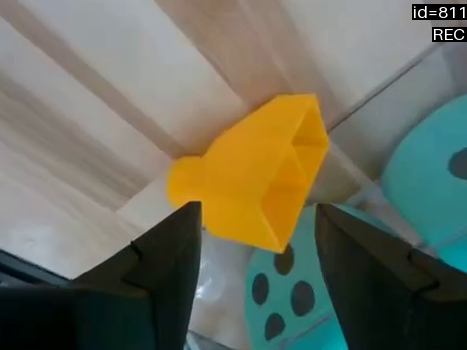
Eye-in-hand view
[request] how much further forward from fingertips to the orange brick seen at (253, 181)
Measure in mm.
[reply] 27 mm ahead.
